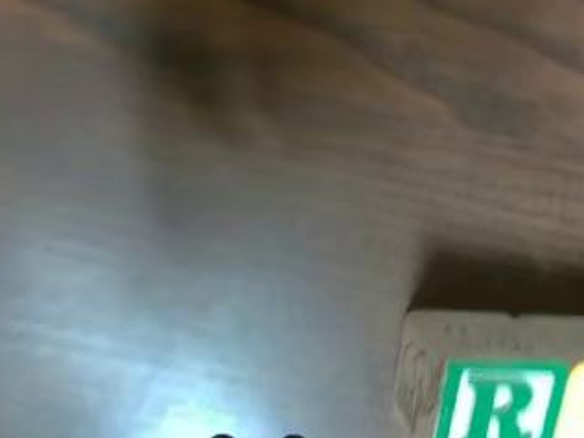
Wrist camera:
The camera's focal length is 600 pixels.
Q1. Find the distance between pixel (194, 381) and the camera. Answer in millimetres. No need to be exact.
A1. About 161 millimetres

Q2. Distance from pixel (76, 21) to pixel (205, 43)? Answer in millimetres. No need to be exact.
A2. About 30 millimetres

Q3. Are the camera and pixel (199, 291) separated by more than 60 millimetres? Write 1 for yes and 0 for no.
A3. 1

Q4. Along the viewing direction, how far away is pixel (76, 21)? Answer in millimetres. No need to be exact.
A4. About 137 millimetres

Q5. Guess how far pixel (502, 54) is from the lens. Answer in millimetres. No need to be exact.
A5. About 153 millimetres

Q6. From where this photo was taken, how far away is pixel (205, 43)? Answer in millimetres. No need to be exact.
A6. About 142 millimetres

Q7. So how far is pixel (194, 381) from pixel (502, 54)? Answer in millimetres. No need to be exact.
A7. About 116 millimetres

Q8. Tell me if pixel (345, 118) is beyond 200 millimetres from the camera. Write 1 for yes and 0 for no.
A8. 0

